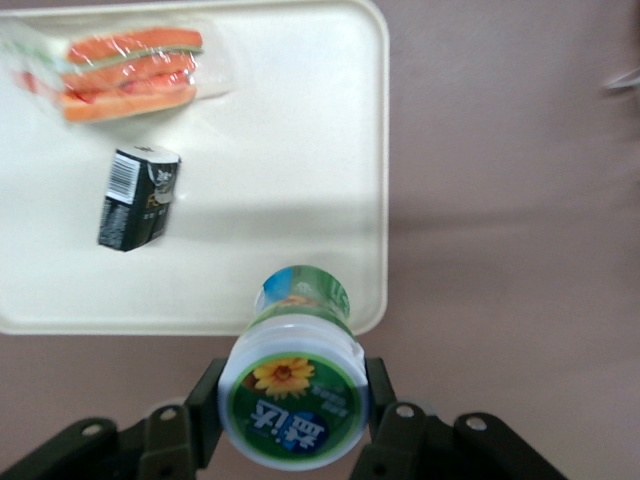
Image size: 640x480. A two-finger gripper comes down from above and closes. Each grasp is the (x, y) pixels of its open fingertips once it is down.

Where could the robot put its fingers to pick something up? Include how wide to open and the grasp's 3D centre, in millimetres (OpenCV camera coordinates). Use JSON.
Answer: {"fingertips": [[102, 172], [190, 200]], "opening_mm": 74, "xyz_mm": [-141, -43, 304]}

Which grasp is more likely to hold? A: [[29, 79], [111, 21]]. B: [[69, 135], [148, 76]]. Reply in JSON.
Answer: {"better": "B", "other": "slips"}

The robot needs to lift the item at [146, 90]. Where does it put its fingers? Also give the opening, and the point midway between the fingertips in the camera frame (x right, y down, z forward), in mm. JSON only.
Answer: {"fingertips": [[89, 149], [119, 5]], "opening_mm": 88, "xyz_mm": [-137, -99, 236]}

